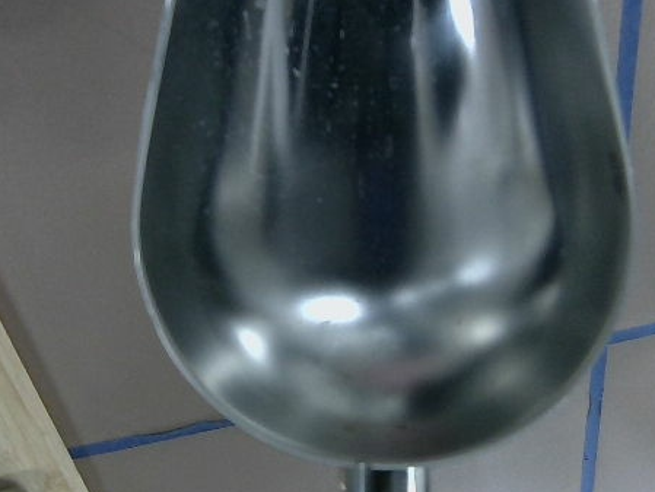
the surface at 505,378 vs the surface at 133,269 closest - the surface at 505,378
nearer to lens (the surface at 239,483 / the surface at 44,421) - the surface at 44,421
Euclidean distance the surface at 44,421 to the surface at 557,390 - 317 millimetres
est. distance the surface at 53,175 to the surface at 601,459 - 421 millimetres
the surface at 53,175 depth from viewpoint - 319 millimetres
